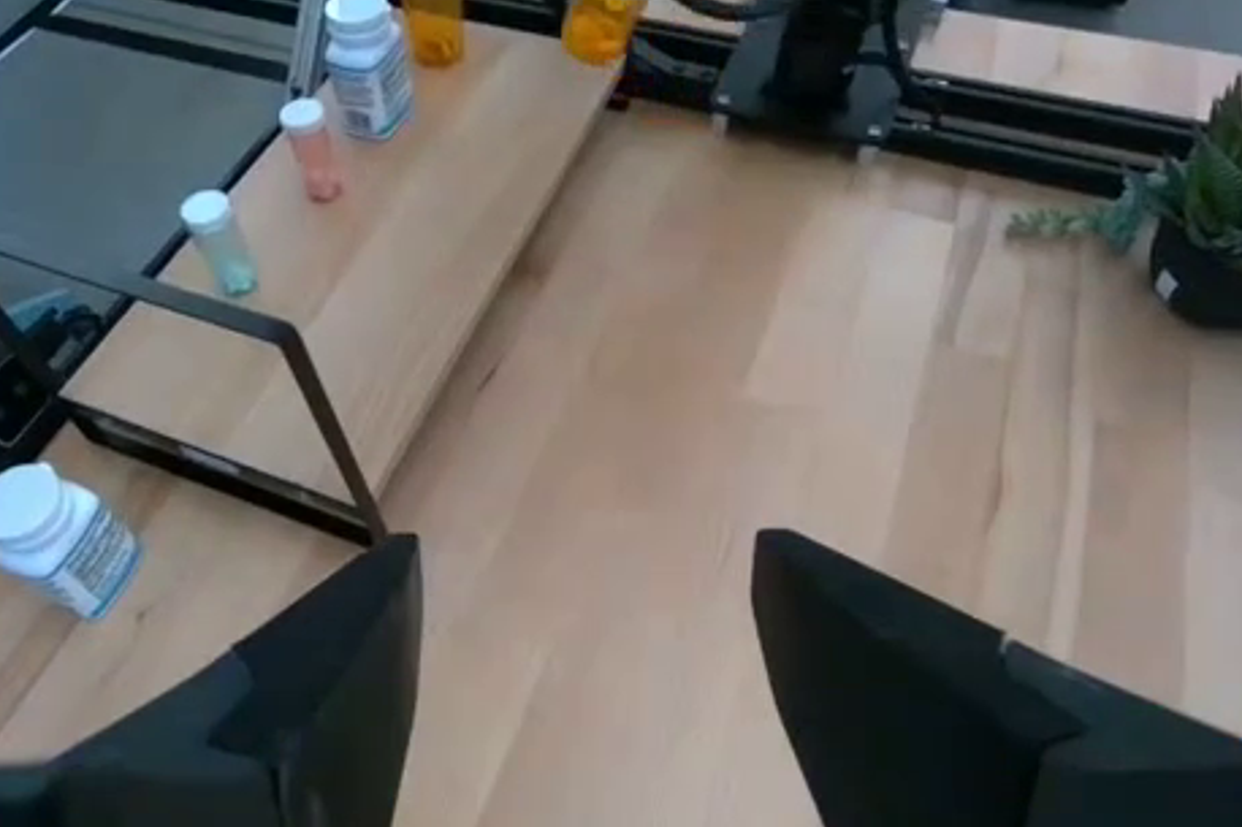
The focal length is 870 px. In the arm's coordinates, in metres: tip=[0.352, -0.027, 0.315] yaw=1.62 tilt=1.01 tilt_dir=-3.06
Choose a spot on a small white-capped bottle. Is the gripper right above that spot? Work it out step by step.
Small white-capped bottle: at (207, 212)
Where the gripper would land: below the picture
Offset right in the picture ≈ -0.192 m
Offset up in the picture ≈ 0.328 m
Picture right, in the arm's axes = (cos(yaw), sin(yaw)) = (cos(1.62), sin(1.62)) = (-0.049, 0.999)
Picture up, in the arm's axes = (-sin(yaw), cos(yaw)) = (-0.999, -0.049)
Move = offset right * picture right + offset up * picture up = -0.192 * (-0.049, 0.999) + 0.328 * (-0.999, -0.049) = (-0.318, -0.208) m
Target = tip + move = (0.352, -0.027) + (-0.318, -0.208) = (0.034, -0.235) m
Distance to move = sqrt((-0.318)^2 + (-0.208)^2) = 0.380 m
Lined up (within 0.02 m)? 0.380 >= 0.02, so no
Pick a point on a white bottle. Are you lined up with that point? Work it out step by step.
White bottle: at (50, 527)
Where the gripper would land: below the picture
Offset right in the picture ≈ -0.243 m
Offset up in the picture ≈ 0.155 m
Picture right, in the arm's axes = (cos(yaw), sin(yaw)) = (cos(1.62), sin(1.62)) = (-0.049, 0.999)
Picture up, in the arm's axes = (-sin(yaw), cos(yaw)) = (-0.999, -0.049)
Move = offset right * picture right + offset up * picture up = -0.243 * (-0.049, 0.999) + 0.155 * (-0.999, -0.049) = (-0.143, -0.250) m
Target = tip + move = (0.352, -0.027) + (-0.143, -0.250) = (0.209, -0.277) m
Distance to move = sqrt((-0.143)^2 + (-0.250)^2) = 0.288 m
Lined up (within 0.02 m)? 0.288 >= 0.02, so no
